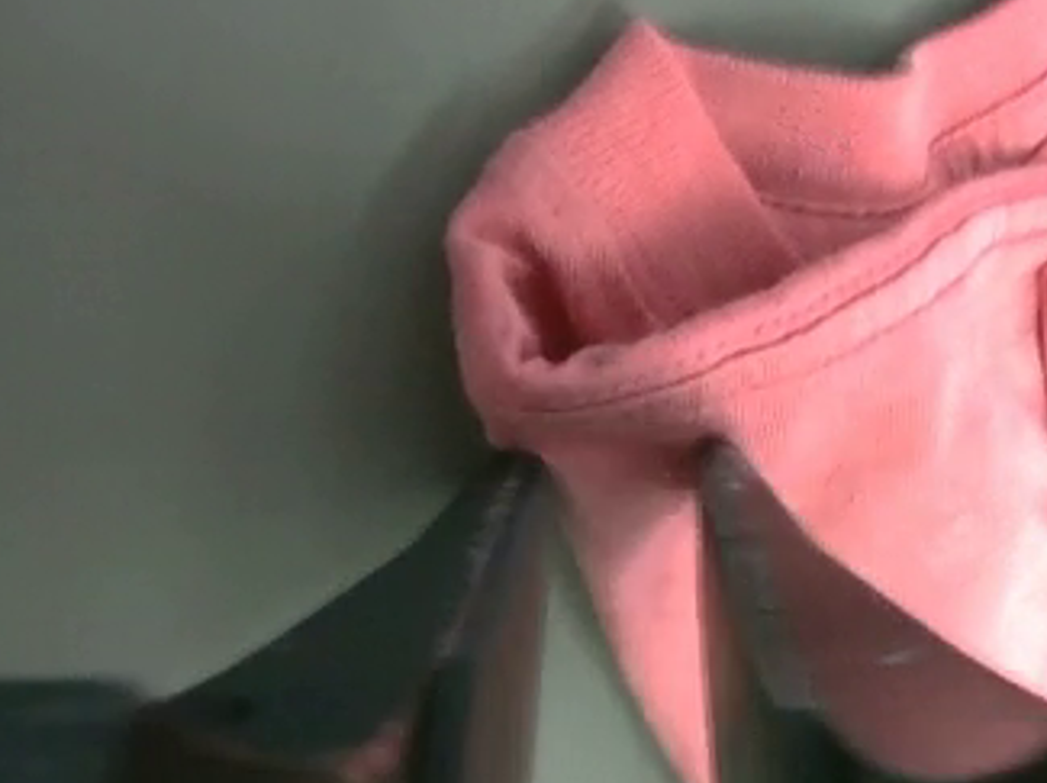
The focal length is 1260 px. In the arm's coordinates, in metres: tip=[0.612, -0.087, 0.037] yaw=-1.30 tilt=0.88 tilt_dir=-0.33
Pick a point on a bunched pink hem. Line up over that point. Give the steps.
Bunched pink hem: at (662, 294)
Where the gripper would land: (617, 473)
Error right in the picture ≈ 0.005 m
Error up in the picture ≈ 0.021 m
Picture right, in the arm's axes = (cos(yaw), sin(yaw)) = (cos(-1.30), sin(-1.30)) = (0.267, -0.964)
Picture up, in the arm's axes = (-sin(yaw), cos(yaw)) = (0.964, 0.267)
Move = error right × picture right + error up × picture up = 0.005 × (0.267, -0.964) + 0.021 × (0.964, 0.267) = (0.022, 0.001) m
Target = tip + move = (0.612, -0.087) + (0.022, 0.001) = (0.634, -0.086) m
Length of the move = √(0.022² + 0.001²) = 0.022 m
Lined up before moving (within 0.02 m)? 0.022 ≥ 0.02, so no
